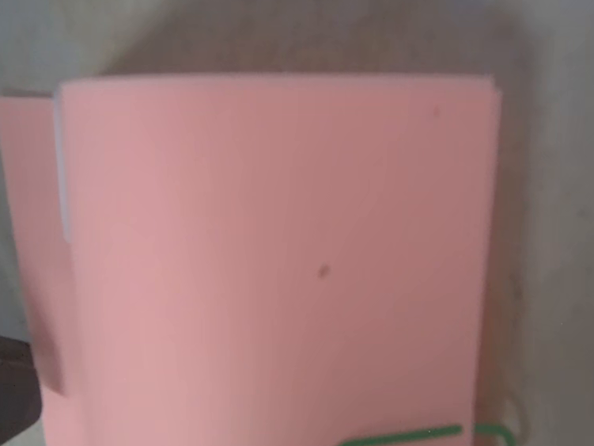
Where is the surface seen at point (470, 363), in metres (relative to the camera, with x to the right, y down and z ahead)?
(0.024, 0.018, 0.071)

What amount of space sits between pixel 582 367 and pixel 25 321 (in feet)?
0.47

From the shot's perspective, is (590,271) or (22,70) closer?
(590,271)

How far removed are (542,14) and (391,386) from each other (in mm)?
46

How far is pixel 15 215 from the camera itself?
0.452ft

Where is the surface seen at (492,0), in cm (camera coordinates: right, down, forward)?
(2.4, -2.4, 6.8)

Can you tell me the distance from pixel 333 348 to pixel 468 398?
21mm

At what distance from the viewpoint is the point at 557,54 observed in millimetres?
64

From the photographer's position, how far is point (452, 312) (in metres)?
0.07

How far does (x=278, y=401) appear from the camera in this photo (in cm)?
7.1

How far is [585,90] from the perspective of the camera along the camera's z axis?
6.2cm

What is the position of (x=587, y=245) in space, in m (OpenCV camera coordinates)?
(0.036, 0.003, 0.064)

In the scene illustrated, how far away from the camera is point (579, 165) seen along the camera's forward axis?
6.3 centimetres

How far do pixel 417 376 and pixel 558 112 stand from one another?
35mm

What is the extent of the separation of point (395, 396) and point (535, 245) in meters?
0.03

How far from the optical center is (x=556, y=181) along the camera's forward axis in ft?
0.21

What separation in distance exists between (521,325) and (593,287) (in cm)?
1.0

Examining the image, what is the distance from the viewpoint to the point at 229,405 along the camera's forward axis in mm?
72

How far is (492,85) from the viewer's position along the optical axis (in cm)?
6.8
